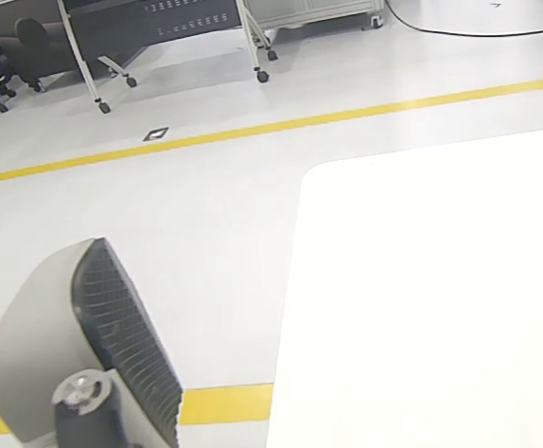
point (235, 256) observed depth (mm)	1640
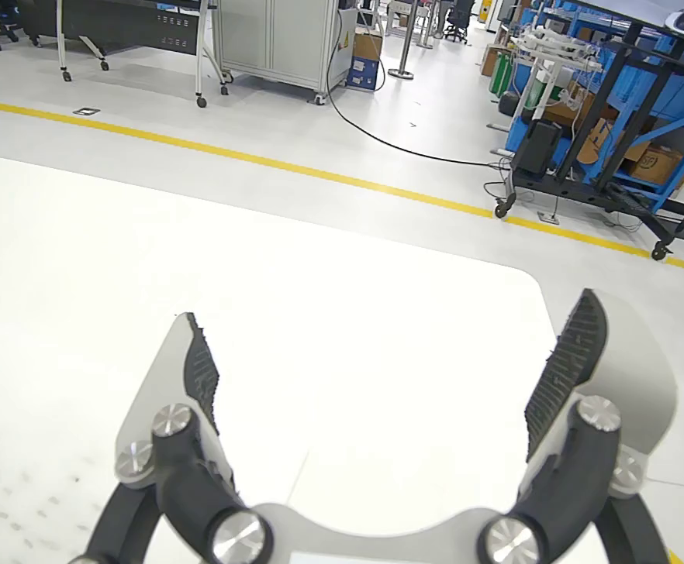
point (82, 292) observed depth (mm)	376
